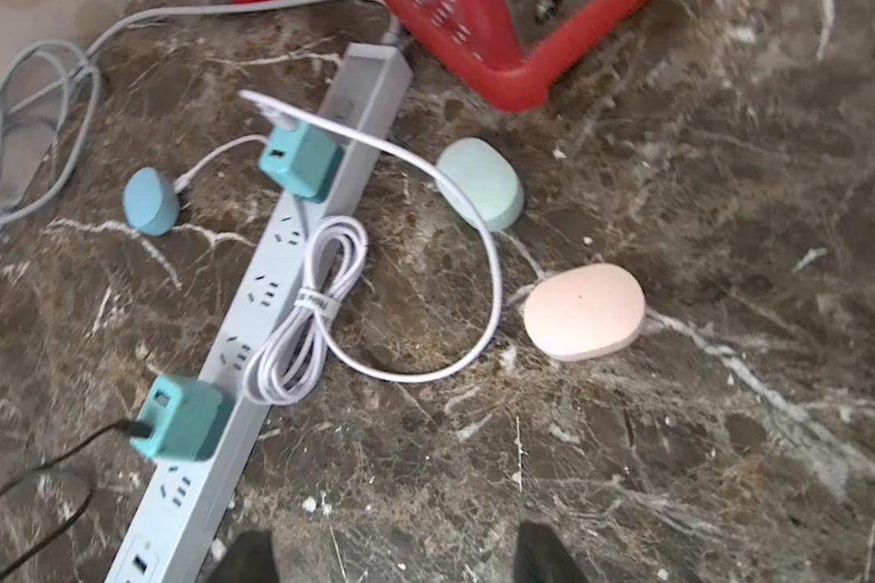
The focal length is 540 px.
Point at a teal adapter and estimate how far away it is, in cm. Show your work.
Location: (188, 407)
Opposite edges: (141, 406), (219, 437)
Apparent span = √((219 − 141)² + (437 − 406)²) = 84 px
Physical span ≈ 5.0 cm
Distance = focal length × physical span ÷ apparent span = 540 × 5.0 ÷ 84 = 32.1 cm
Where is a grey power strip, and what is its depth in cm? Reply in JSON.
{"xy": [171, 531], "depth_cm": 33.4}
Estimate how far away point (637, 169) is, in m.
0.312
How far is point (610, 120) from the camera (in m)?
0.329
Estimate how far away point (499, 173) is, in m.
0.321
